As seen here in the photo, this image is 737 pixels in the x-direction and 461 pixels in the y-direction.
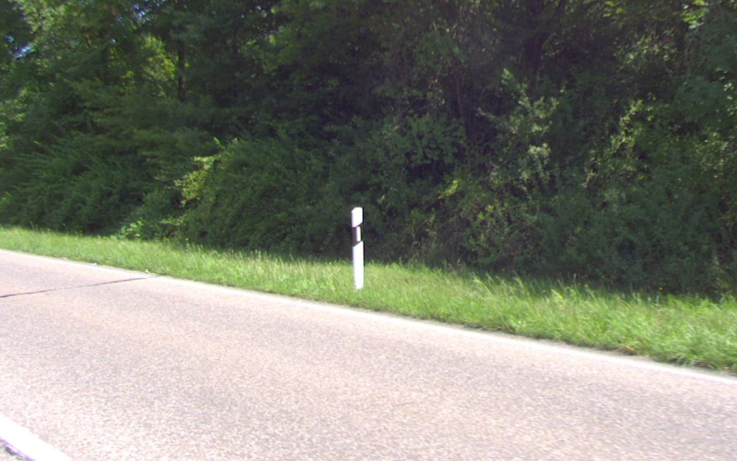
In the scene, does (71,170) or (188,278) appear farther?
(71,170)

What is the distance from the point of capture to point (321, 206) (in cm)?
1423

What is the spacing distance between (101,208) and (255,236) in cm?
836

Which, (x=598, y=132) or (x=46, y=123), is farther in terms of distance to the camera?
(x=46, y=123)

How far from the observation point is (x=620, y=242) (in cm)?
1085

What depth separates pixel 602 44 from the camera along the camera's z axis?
16.3 metres

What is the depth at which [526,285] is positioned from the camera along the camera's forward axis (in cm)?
968

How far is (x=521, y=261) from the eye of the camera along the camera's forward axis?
38.3 ft

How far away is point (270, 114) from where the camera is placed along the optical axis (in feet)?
62.3

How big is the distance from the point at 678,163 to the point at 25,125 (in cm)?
2322

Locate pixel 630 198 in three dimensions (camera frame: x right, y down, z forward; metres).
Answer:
(4.44, -0.51, 11.22)

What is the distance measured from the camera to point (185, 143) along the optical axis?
1964 cm

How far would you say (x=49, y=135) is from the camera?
91.0ft

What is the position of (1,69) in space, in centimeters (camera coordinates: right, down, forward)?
(-1616, -699, 3154)

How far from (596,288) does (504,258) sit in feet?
5.58

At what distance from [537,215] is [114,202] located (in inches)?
573

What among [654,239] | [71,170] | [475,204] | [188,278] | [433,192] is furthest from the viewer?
[71,170]

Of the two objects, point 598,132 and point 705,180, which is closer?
point 705,180

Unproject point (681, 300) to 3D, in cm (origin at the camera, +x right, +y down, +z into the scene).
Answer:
(450, 99, 955)

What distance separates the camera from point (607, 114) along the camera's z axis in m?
13.0

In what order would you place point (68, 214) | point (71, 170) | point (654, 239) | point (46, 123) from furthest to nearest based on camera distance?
point (46, 123), point (71, 170), point (68, 214), point (654, 239)

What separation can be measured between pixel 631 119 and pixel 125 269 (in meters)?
9.87

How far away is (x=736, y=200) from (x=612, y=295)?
105 inches
